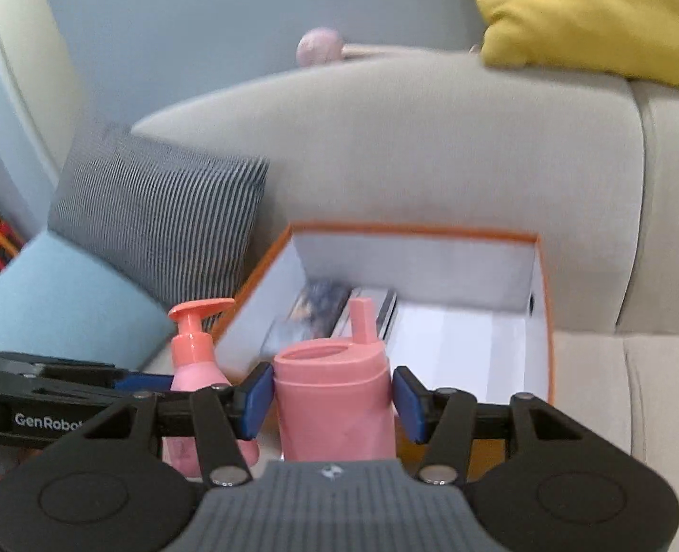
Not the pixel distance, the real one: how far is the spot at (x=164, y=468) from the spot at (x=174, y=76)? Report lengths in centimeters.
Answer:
approx 77.3 cm
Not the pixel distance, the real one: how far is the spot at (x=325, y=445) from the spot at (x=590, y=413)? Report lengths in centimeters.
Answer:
approx 30.8 cm
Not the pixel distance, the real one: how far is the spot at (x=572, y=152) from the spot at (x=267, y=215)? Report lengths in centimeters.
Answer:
approx 39.6 cm
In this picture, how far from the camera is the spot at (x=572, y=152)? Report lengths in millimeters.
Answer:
301 mm, roughly.
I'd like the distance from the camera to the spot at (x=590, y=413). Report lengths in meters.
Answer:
Looks like 0.270 m.
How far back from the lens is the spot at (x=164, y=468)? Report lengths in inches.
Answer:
Close to 2.1 in.
